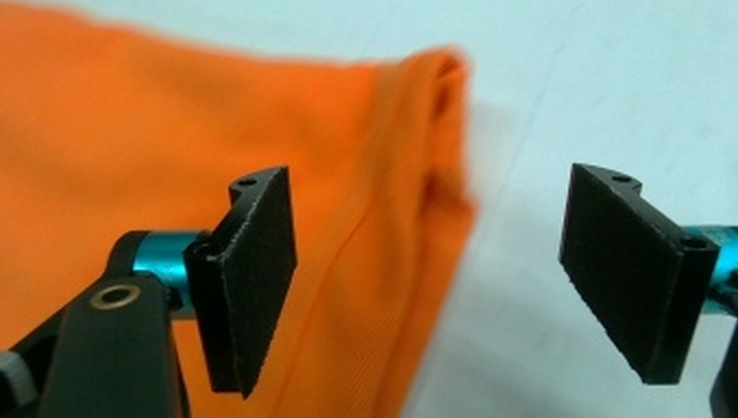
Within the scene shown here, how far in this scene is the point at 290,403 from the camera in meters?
0.125

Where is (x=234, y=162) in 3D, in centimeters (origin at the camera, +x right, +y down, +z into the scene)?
(-4.8, -1.7, 17.2)

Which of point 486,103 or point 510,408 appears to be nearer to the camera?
point 510,408

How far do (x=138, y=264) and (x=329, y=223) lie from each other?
2.93 inches

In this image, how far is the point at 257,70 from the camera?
0.188m

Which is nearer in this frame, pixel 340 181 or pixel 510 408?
pixel 510 408

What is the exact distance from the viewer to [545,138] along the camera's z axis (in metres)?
0.152

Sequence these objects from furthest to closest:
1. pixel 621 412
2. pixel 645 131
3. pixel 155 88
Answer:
1. pixel 155 88
2. pixel 645 131
3. pixel 621 412

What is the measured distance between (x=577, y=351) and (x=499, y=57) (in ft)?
0.355

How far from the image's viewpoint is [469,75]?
172 millimetres

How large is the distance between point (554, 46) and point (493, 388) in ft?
0.403

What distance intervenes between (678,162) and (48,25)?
0.280m

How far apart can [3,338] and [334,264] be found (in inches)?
4.39

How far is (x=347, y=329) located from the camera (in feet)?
0.427

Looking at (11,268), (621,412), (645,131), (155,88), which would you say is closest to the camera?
(621,412)

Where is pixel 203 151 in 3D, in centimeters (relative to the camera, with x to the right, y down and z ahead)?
(-6.1, -2.1, 17.8)

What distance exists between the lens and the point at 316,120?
169 mm

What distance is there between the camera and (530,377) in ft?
0.382

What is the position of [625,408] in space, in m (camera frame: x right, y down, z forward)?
(0.061, 0.048, 0.108)

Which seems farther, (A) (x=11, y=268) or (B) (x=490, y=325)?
(A) (x=11, y=268)

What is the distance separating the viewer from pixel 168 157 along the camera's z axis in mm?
179

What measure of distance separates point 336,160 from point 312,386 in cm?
7.5

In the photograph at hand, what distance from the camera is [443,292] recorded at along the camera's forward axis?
0.435 ft
